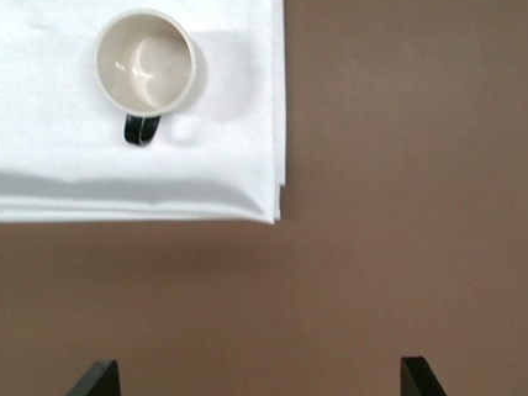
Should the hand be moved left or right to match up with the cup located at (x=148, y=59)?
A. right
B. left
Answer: B.
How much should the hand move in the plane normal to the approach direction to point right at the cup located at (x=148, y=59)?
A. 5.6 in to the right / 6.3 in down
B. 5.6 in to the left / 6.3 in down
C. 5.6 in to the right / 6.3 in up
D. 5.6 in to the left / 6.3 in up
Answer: D.
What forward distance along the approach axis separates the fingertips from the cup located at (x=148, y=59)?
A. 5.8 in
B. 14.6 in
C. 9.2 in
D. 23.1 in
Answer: B.
